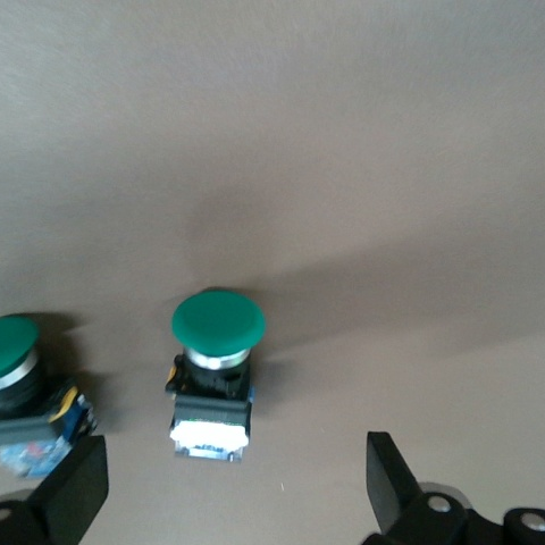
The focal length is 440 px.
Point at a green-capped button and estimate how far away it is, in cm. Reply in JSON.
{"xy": [216, 323], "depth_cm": 17.9}
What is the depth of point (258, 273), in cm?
19.2
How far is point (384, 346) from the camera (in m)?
0.209
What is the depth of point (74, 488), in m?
0.125
